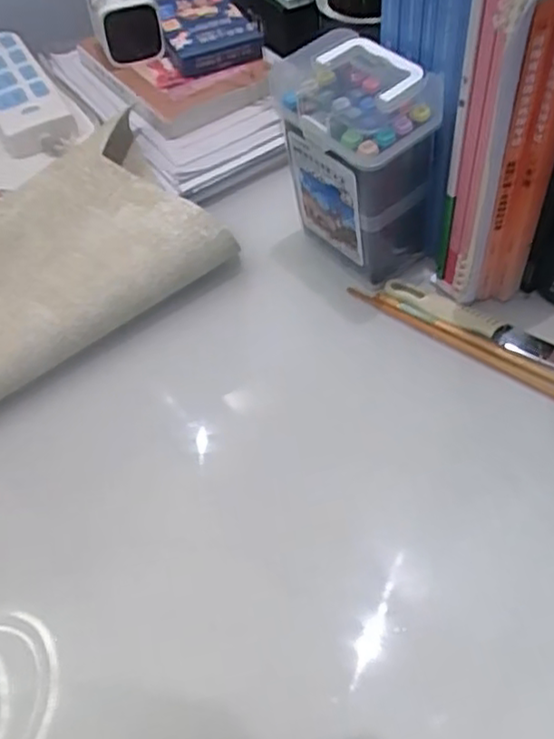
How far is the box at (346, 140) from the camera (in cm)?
56.4
